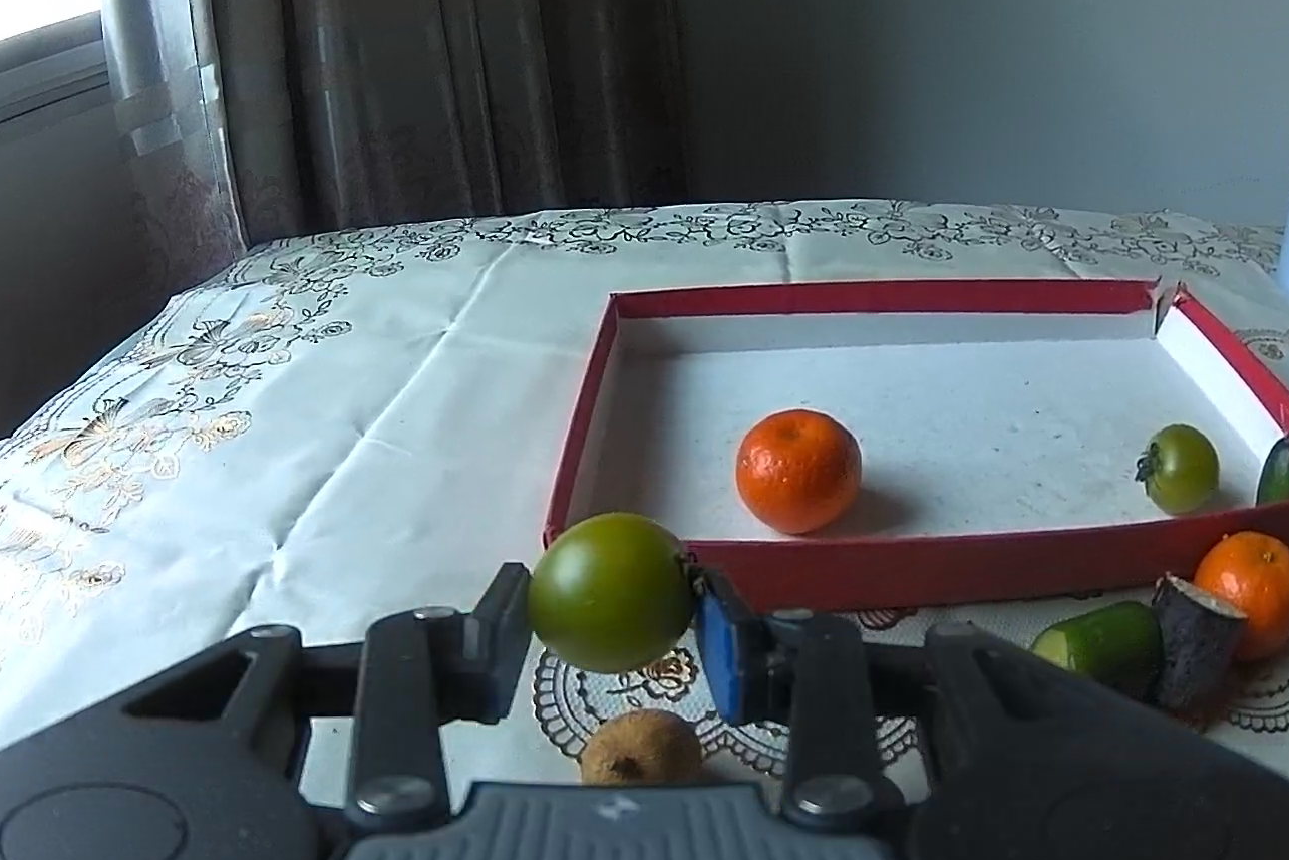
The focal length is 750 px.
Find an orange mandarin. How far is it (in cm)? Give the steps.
Pixel: (799, 470)
Edge pixels: (735, 469), (861, 475)
Size in the image = sqrt((861 - 735)**2 + (475 - 469)**2) = 126 px
Real size ~ 4.4 cm
Distance from the camera = focal length * real size / size in the image = 750 * 4.4 / 126 = 26.2 cm
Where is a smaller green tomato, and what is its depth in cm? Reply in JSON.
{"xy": [1181, 468], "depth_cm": 22.1}
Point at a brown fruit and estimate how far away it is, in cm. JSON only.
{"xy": [641, 751], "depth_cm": 16.5}
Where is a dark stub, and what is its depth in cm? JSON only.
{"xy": [1196, 653], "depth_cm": 15.0}
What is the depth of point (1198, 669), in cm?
15.0
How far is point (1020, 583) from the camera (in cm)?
20.6
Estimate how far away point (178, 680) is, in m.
0.079
